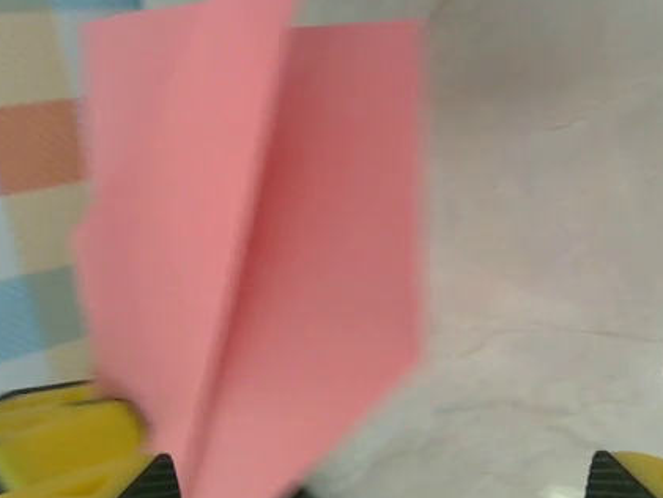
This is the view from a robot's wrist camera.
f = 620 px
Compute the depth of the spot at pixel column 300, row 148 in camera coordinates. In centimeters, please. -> Its depth is about 17.1 cm.
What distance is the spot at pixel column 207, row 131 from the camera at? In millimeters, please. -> The camera is 164 mm from the spot at pixel column 207, row 131.
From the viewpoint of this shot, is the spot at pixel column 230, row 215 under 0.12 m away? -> No
